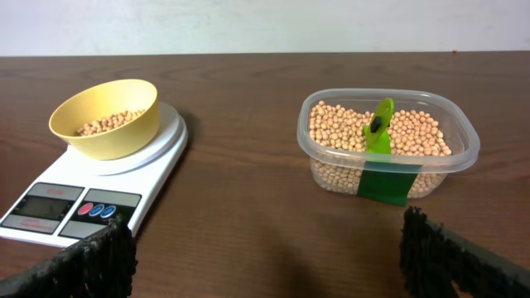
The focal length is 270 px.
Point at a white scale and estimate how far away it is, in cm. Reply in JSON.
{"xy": [87, 189], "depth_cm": 29.1}
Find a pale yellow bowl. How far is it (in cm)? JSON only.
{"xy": [122, 95], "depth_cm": 35.3}
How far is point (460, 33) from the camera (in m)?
0.508
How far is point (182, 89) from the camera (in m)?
0.492
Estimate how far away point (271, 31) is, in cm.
56.0
